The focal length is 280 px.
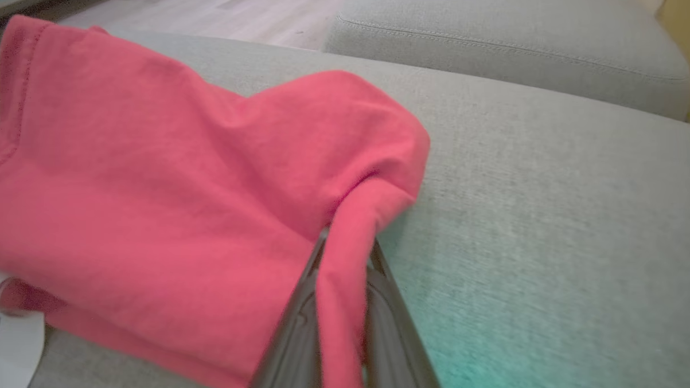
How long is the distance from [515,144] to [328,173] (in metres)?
0.13

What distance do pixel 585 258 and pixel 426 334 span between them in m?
0.08

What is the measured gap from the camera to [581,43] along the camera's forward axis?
376mm

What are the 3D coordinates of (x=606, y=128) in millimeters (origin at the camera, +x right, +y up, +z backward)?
(181, 46, -193)

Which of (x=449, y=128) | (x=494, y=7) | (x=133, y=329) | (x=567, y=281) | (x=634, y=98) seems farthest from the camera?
(x=494, y=7)

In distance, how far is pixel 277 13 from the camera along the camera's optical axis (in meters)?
1.43

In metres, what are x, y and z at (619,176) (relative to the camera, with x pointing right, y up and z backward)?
(0.155, 0.010, -0.155)

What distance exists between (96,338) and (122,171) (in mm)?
65

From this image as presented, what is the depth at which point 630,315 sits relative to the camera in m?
0.10

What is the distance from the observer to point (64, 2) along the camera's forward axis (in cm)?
170.9

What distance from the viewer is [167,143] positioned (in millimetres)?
113

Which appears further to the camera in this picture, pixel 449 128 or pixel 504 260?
pixel 449 128

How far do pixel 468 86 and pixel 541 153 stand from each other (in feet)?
0.30

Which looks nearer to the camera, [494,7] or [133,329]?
[133,329]

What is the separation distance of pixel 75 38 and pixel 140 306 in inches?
5.32

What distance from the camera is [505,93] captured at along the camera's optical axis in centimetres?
22.7

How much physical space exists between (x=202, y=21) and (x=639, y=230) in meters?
1.73

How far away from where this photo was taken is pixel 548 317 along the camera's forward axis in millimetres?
101

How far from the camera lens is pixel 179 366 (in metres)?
0.09

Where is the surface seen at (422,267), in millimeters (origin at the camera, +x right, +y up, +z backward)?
(32, -30, -115)

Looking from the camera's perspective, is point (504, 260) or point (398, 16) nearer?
point (504, 260)

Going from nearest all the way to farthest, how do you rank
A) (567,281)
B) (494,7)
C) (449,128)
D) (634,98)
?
1. (567,281)
2. (449,128)
3. (634,98)
4. (494,7)

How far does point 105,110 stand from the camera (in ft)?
0.39
